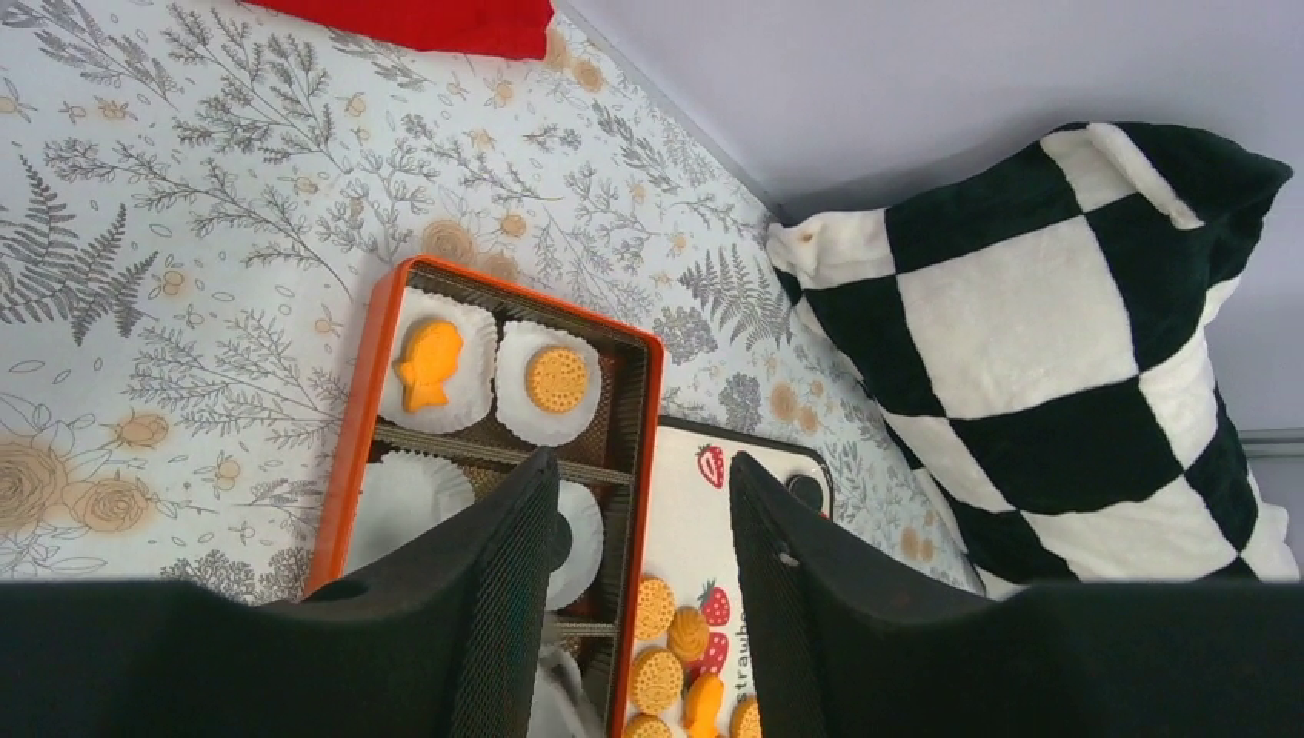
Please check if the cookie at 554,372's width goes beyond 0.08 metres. No
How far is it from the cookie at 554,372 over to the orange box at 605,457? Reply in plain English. 0.078 metres
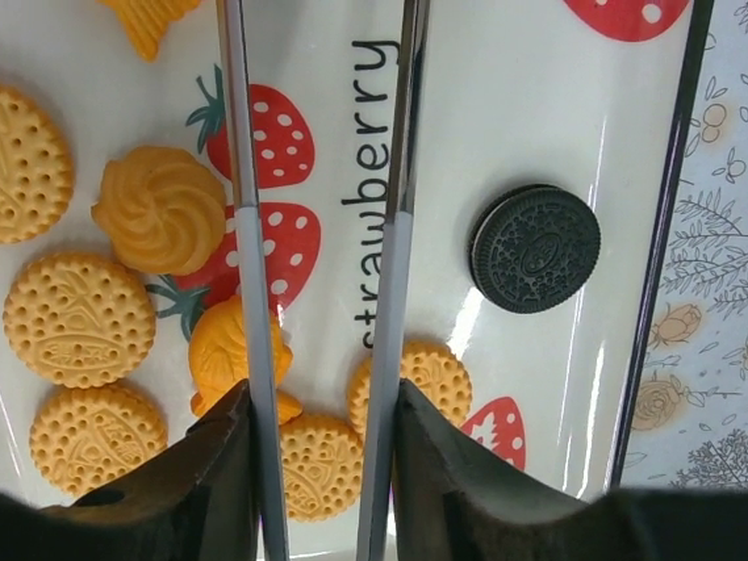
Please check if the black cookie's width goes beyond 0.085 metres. No
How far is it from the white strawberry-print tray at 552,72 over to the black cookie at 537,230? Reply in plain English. 0.052 metres
